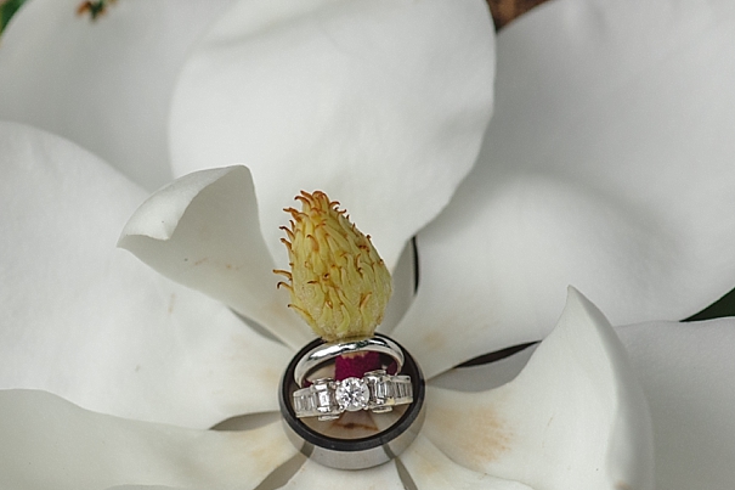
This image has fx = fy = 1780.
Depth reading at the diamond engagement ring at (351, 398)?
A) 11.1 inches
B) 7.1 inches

A) 11.1 inches

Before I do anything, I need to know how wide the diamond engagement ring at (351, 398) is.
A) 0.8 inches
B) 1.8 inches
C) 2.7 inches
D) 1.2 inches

A) 0.8 inches

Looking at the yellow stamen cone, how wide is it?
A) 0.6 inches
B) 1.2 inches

A) 0.6 inches

